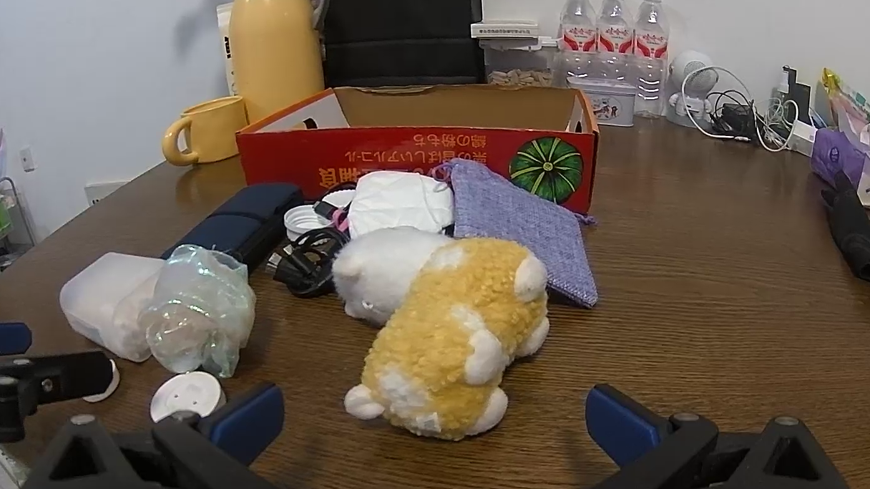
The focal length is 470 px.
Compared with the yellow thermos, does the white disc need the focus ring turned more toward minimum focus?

Yes.

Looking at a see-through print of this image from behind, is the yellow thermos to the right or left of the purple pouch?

Right.

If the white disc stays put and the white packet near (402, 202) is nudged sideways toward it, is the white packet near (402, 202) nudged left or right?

Left.

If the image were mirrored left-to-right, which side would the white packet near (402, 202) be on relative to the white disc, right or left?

Left.

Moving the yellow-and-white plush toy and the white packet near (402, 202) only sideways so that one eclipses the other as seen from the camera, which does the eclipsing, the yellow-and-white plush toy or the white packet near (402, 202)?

The yellow-and-white plush toy.

